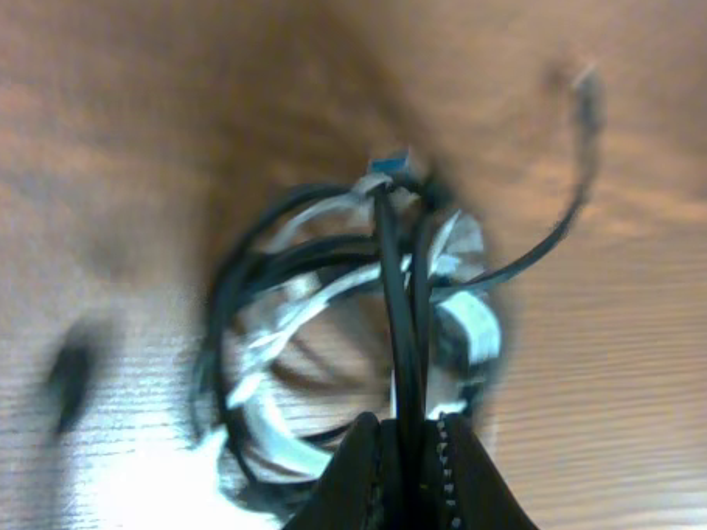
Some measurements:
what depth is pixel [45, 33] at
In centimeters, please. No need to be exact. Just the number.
18
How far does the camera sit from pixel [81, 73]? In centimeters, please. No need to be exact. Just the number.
19
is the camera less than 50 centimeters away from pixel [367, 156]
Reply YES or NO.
YES
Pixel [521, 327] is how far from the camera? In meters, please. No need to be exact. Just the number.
0.24
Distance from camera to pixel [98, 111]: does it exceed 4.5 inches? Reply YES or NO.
YES
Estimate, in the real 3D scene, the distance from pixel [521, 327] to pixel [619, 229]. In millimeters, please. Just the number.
76
